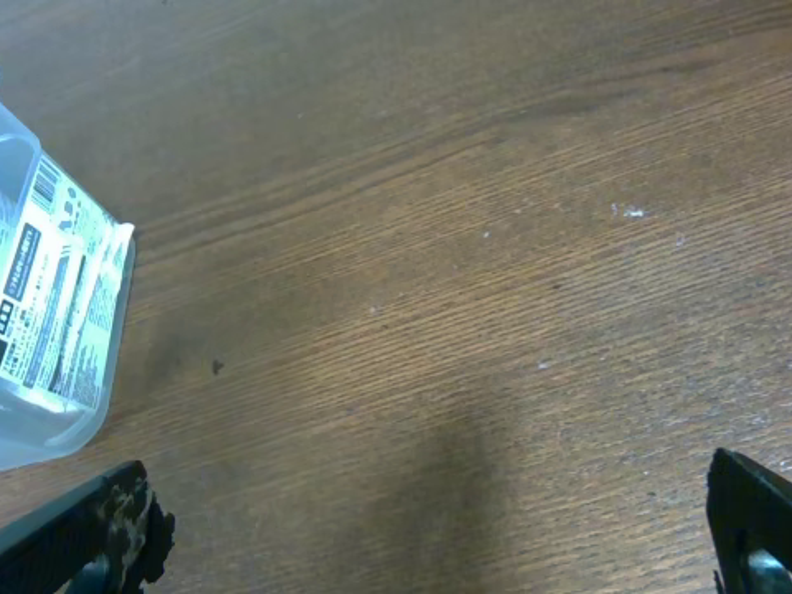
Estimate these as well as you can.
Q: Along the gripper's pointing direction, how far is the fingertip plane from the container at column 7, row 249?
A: It's 9.7 centimeters.
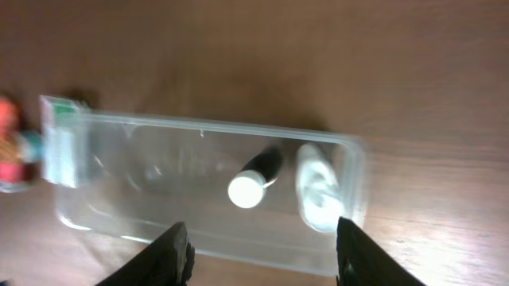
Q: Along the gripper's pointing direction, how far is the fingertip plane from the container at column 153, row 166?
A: It's 25.3 centimeters.
